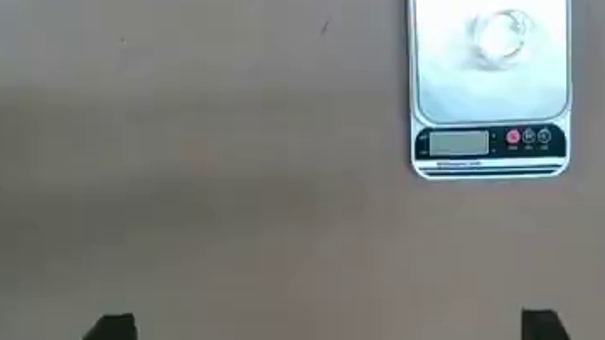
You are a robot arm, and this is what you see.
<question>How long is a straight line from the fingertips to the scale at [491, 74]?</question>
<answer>44.6 cm</answer>
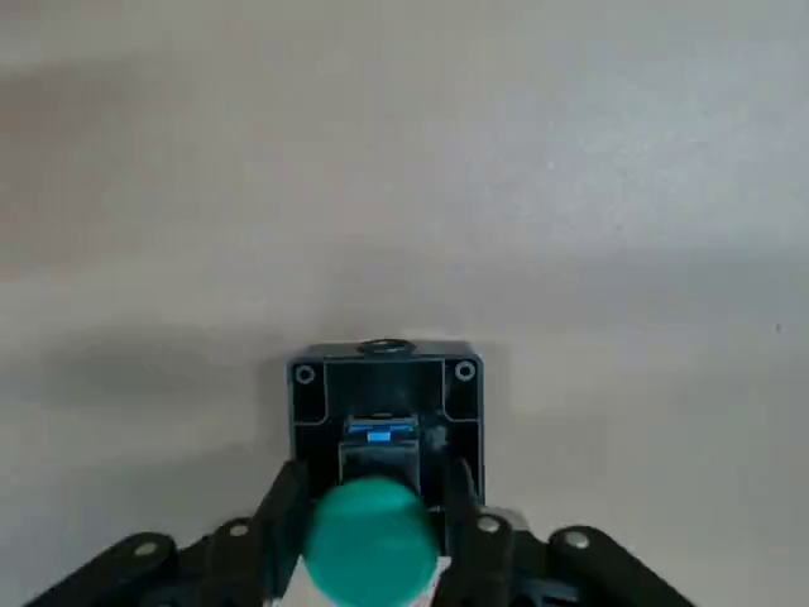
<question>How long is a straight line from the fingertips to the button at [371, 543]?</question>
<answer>2.4 cm</answer>
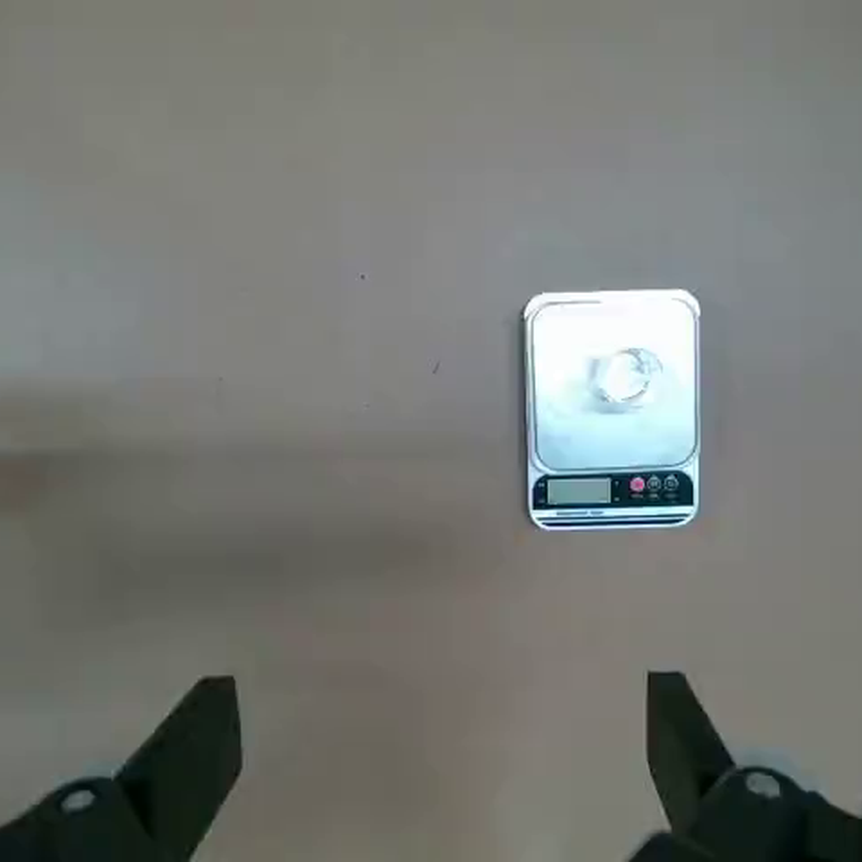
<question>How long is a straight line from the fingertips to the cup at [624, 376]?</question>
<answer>44.8 cm</answer>
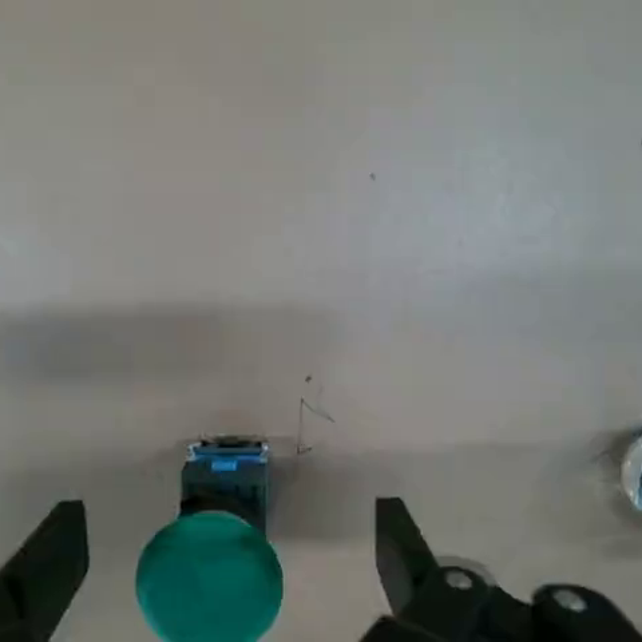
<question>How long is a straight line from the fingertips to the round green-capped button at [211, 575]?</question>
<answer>3.1 cm</answer>
